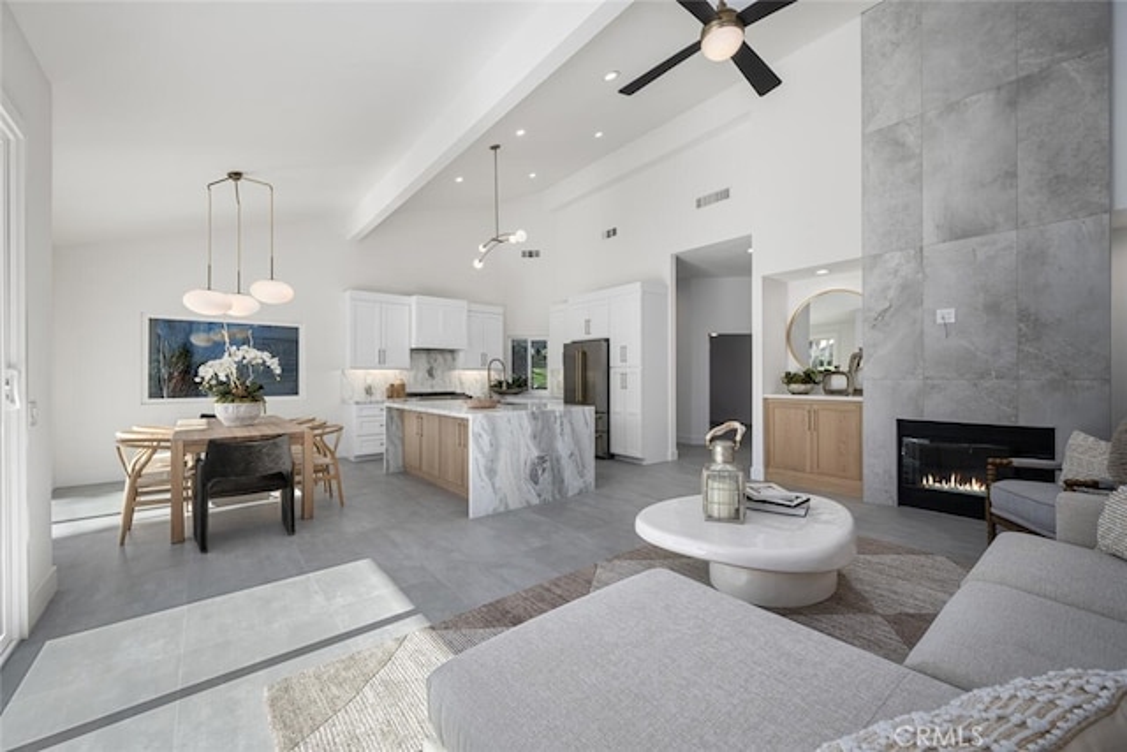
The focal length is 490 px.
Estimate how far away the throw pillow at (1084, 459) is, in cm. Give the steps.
Endpoints: (1062, 457), (1109, 457)
True span ~ 25.9 cm
Span in pixels = 1109 - 1062 = 47 px
Depth = focal length * true span / span in pixels = 490 * 25.9 / 47 = 270.0 cm
